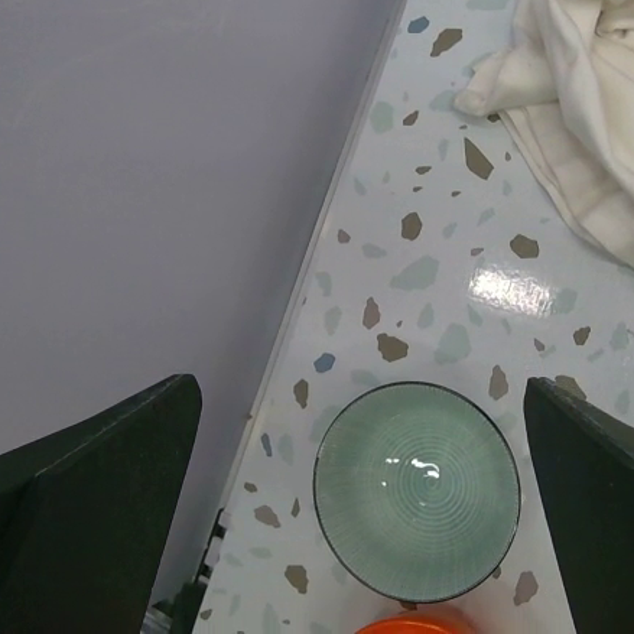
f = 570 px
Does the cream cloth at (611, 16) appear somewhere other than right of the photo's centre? No
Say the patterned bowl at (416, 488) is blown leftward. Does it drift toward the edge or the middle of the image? The middle
